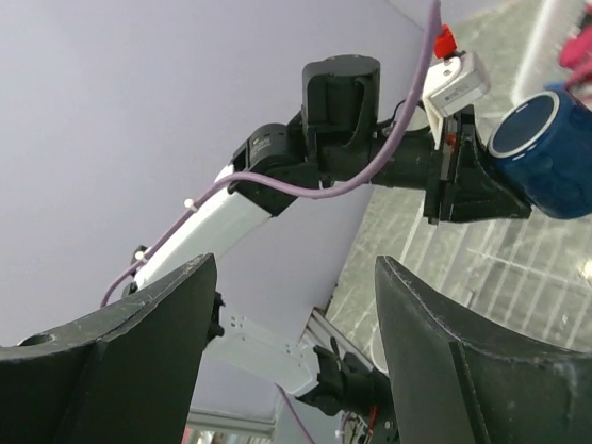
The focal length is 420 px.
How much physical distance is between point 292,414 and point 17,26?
91.6 centimetres

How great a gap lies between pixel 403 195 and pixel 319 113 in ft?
1.685

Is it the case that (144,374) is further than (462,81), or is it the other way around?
(462,81)

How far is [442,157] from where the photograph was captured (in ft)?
1.171

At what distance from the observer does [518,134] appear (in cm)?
35.0

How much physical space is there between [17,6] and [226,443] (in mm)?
1131

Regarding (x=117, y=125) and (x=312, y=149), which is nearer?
(x=312, y=149)

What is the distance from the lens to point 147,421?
90 millimetres

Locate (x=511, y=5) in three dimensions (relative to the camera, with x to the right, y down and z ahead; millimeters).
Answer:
(394, -395, 735)

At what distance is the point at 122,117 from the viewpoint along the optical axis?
78.3 centimetres

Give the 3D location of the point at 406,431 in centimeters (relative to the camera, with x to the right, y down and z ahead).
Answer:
(2.6, 4.9, 9.9)

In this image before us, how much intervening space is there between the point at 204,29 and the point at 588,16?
25.00 inches

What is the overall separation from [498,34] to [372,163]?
575 mm

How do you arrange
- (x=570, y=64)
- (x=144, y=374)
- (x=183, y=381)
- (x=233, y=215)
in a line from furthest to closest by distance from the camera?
(x=570, y=64)
(x=233, y=215)
(x=183, y=381)
(x=144, y=374)

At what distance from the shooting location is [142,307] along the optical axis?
0.095 meters

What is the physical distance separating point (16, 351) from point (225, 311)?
0.518m

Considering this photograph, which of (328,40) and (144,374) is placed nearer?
(144,374)

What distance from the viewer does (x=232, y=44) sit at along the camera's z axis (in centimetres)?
83.0

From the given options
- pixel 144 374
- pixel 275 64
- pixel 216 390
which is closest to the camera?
pixel 144 374

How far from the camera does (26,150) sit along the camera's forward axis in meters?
0.736

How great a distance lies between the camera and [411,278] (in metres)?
0.114

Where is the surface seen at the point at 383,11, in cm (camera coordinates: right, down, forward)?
(20.1, -48.2, 93.2)

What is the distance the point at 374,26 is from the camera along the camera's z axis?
929mm
